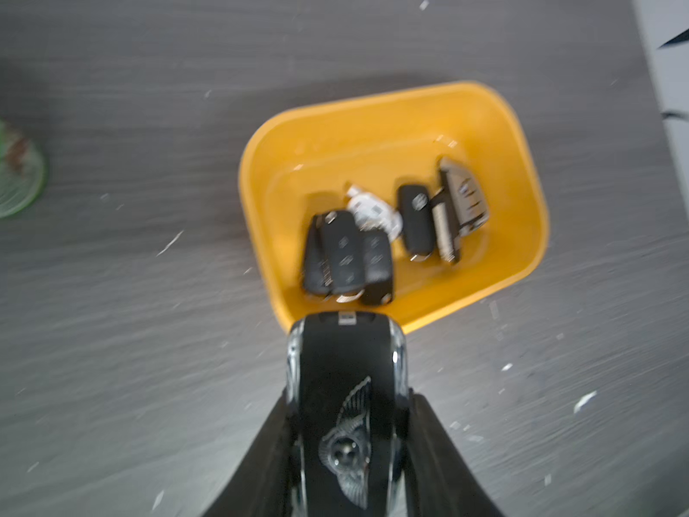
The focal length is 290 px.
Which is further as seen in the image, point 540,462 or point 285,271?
point 540,462

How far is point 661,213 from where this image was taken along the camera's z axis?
404mm

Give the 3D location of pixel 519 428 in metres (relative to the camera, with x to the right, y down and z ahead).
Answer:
(0.178, 0.162, 0.299)

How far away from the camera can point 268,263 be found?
0.606ft

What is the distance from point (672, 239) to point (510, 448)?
0.38 m

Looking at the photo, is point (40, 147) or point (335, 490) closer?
point (335, 490)

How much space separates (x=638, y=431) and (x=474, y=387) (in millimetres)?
236

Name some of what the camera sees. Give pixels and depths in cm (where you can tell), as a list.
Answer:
- car key (345, 358)
- storage box (372, 112): 23.0 cm

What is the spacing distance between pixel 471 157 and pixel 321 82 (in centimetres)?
16.6

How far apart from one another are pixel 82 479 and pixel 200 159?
0.753ft

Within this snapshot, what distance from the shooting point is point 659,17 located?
1.404 ft

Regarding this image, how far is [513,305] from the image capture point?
313mm

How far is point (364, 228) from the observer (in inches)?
9.73

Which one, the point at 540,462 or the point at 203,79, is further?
the point at 540,462

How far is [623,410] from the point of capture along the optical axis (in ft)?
1.12

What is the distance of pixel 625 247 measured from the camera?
374 mm

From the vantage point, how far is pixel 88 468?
0.662ft

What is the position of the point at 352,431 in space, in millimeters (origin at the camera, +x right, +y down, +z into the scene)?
(2, 38, 70)
